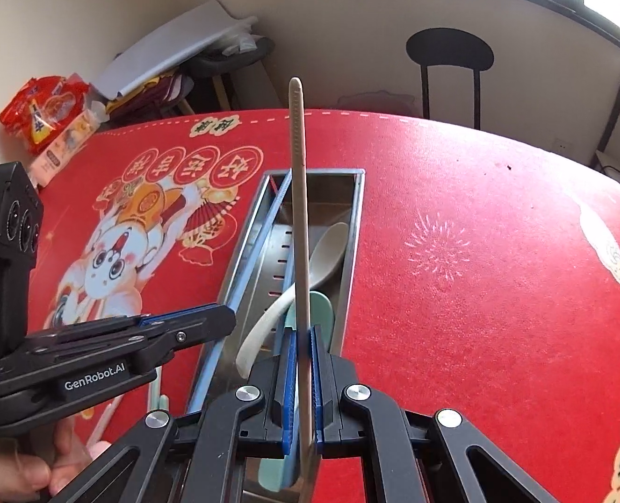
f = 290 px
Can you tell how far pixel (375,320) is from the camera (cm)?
21.5

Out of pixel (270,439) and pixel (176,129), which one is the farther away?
pixel (176,129)

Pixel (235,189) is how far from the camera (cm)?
32.9

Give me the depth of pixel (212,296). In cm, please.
25.5

